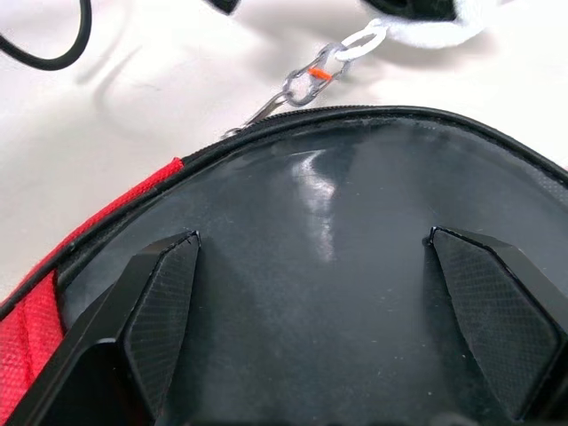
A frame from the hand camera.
<question>Compute the depth of the case located at [337, 231] in camera coordinates. No need to be exact.</question>
<answer>11 cm</answer>
<question>how far the case located at [337, 231] from point [232, 286]
No need to be exact.</question>
<answer>3 cm</answer>
<question>So which is further, point [232, 60] or point [232, 286]?</question>
<answer>Point [232, 60]</answer>
<question>Of point [83, 229] and point [325, 138], is the latter farther from the camera?</question>
<answer>Yep</answer>
<question>If I'm looking through this camera, how far away is point [141, 224]? No need to be exact.</question>
<answer>10 cm</answer>
